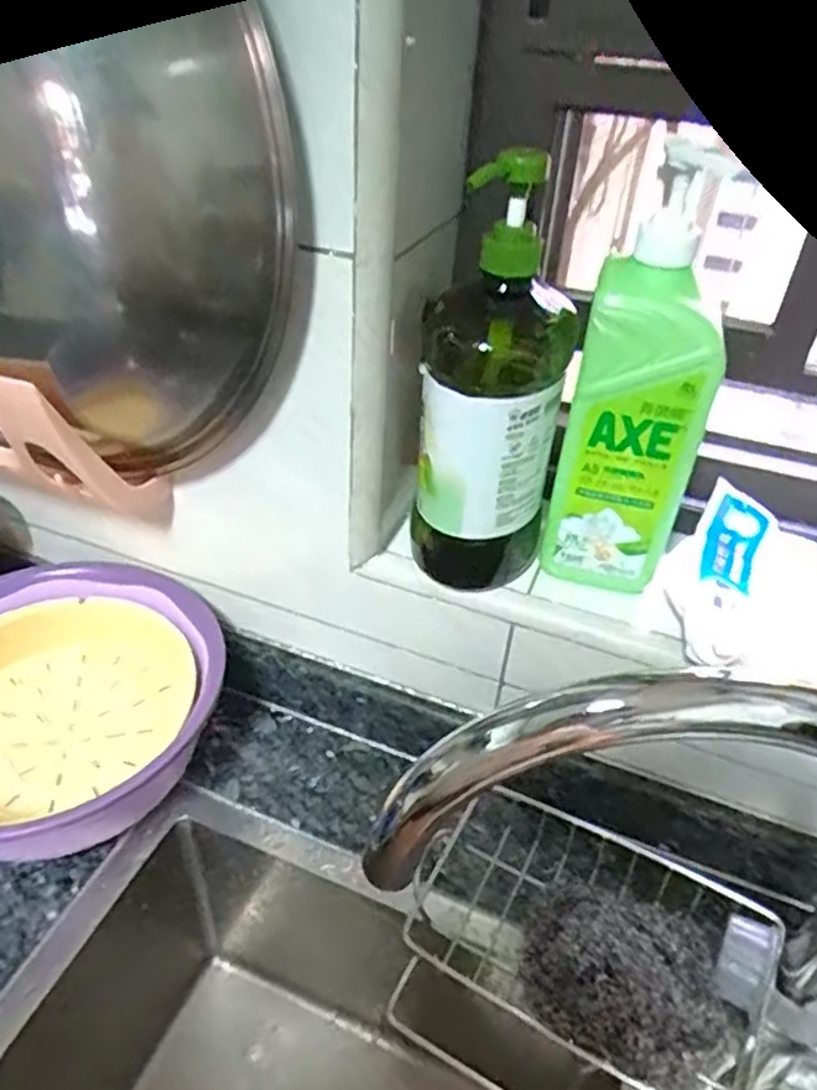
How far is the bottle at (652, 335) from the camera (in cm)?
47.4
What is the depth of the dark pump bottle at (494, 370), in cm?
47.6
